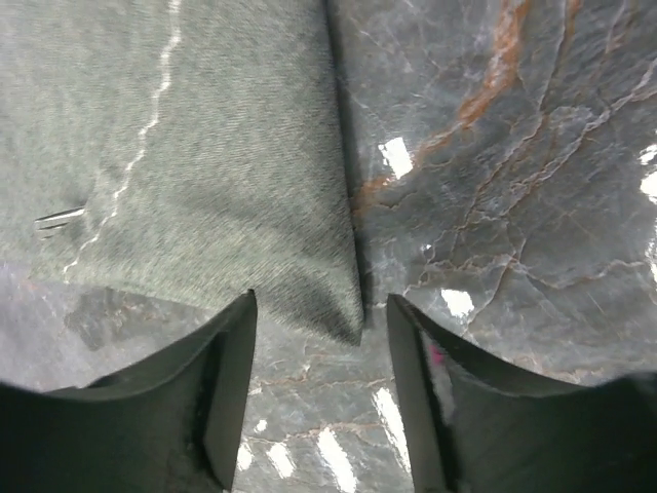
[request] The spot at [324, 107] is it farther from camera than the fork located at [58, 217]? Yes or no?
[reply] no
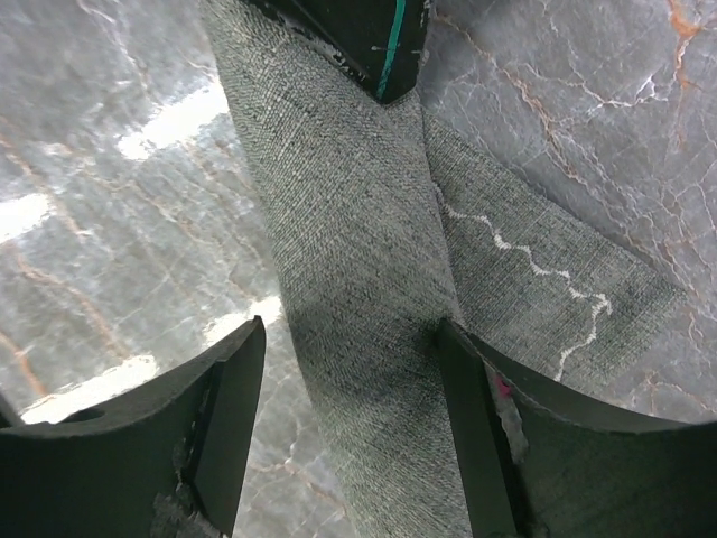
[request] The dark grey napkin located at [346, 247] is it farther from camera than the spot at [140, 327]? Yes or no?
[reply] no
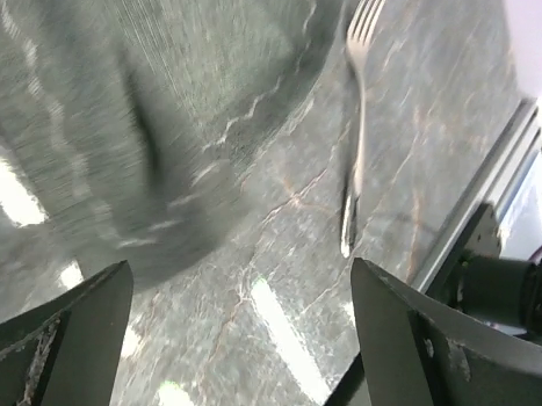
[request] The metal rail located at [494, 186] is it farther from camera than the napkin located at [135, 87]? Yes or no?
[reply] yes
